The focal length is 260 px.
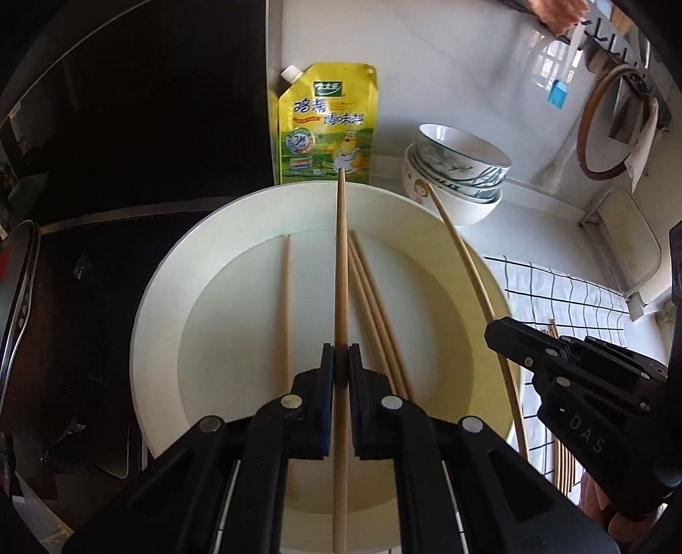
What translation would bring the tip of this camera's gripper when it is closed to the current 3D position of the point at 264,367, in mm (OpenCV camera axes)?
(-60, 29, 62)

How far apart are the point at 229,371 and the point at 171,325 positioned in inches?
2.45

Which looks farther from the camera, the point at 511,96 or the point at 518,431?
the point at 511,96

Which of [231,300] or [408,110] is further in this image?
[408,110]

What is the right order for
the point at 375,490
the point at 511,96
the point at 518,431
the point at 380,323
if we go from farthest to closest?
1. the point at 511,96
2. the point at 380,323
3. the point at 375,490
4. the point at 518,431

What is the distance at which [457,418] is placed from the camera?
18.4cm

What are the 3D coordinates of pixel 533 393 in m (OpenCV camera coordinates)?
(0.218, 0.122, 0.218)

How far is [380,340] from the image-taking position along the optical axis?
212 millimetres

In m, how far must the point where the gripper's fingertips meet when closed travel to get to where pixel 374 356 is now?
0.082

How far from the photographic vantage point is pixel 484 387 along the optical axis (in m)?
0.186

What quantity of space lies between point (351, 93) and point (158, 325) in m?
0.324

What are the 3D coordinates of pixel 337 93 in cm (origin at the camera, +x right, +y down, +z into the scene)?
(-0.4, -23.9, 26.0)

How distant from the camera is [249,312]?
0.216 meters

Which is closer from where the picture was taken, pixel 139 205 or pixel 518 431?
pixel 518 431

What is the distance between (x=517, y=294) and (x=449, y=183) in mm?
165

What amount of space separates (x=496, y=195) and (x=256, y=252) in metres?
0.284

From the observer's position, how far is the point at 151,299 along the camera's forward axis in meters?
0.157

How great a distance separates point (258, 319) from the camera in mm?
213

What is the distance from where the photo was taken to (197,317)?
0.207 m

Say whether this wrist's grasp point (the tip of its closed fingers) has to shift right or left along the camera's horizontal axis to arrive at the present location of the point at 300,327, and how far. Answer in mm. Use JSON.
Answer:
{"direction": "left", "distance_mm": 33}

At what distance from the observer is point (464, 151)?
280 mm

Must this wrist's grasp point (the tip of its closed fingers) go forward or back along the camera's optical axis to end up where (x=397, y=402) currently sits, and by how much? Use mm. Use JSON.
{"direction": "back", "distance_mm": 53}

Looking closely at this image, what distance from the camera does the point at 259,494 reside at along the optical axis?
0.139 feet

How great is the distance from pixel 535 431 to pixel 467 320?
16.3 centimetres

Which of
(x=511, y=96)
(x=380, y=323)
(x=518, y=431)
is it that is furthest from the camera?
(x=511, y=96)

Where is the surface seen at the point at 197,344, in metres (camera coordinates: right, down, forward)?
(-0.122, 0.050, 0.195)

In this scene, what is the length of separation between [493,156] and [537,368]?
27.9cm
